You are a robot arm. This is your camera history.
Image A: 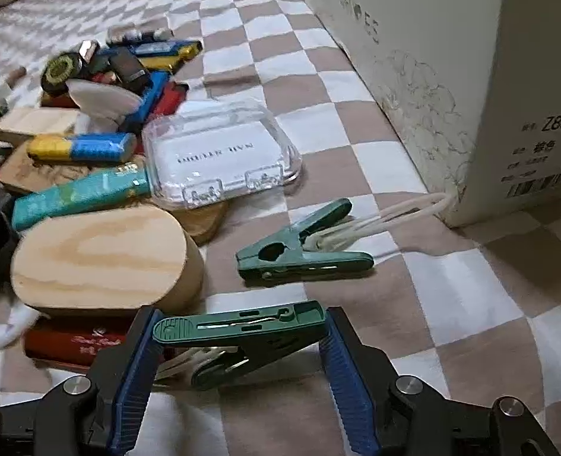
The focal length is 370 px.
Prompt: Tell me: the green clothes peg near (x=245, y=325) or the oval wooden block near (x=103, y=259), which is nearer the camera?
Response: the green clothes peg

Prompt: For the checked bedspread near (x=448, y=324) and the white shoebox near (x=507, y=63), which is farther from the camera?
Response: the checked bedspread

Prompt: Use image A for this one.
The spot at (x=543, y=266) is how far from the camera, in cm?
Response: around 12.6 centimetres

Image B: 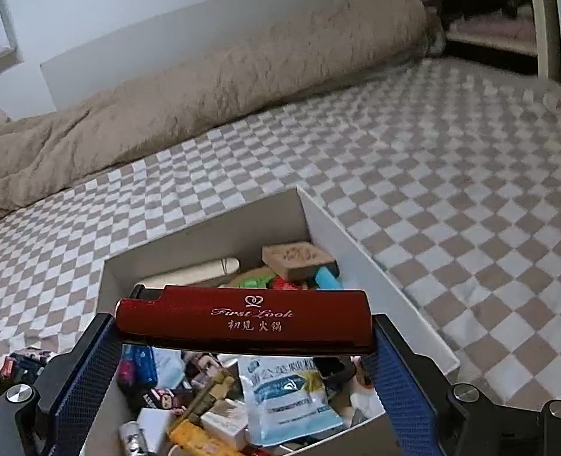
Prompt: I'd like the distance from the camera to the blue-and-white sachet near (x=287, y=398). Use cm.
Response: around 25.3 centimetres

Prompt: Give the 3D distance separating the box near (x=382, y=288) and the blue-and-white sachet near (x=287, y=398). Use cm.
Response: around 11.7 centimetres

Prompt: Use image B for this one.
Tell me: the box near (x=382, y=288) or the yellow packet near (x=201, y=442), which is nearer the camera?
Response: the yellow packet

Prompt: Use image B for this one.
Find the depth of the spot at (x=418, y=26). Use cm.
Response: around 101.4 centimetres

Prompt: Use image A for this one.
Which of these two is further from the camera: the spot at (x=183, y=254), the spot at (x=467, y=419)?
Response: the spot at (x=183, y=254)

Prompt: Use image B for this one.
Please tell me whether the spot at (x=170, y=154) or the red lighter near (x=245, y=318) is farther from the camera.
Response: the spot at (x=170, y=154)

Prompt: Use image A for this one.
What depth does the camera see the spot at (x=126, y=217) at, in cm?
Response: around 14.2 centimetres

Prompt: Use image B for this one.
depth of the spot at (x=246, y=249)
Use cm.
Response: around 46.9 centimetres

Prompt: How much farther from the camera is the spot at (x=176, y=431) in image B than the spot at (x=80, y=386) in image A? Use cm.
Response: 17.8 centimetres

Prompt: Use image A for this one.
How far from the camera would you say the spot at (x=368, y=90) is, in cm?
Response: around 21.5 centimetres

